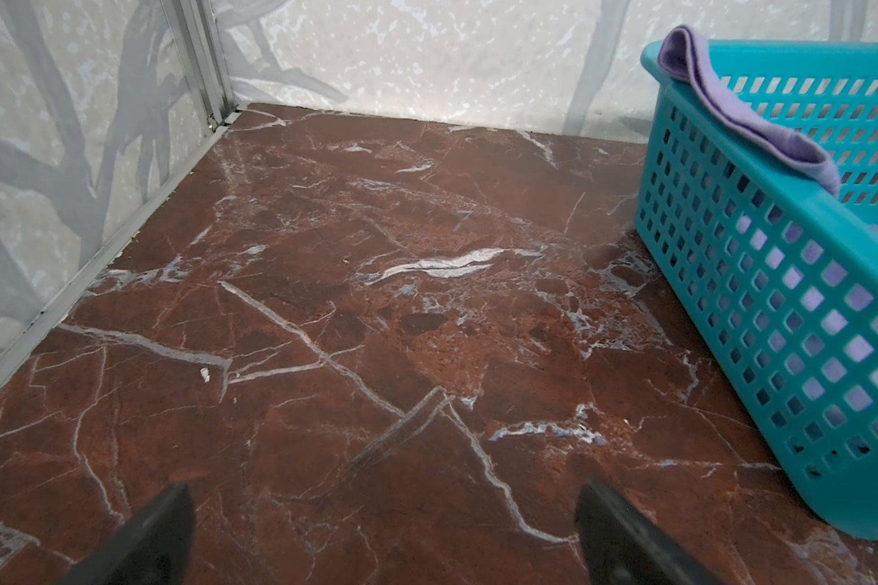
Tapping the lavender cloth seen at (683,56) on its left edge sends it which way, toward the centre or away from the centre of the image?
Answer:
away from the centre
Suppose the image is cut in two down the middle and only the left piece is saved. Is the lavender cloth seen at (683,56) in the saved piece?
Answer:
no
